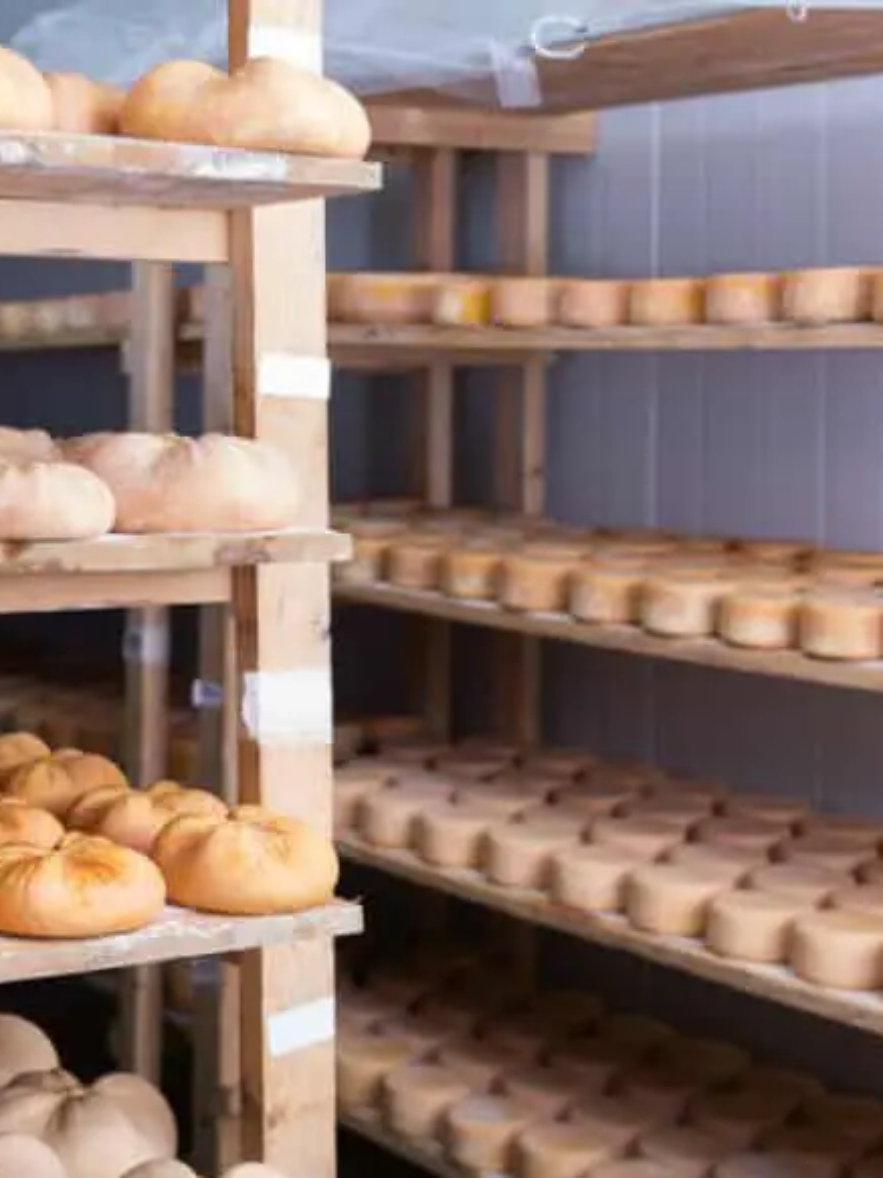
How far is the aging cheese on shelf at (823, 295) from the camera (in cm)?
306.8
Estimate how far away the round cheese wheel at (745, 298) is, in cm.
318.9
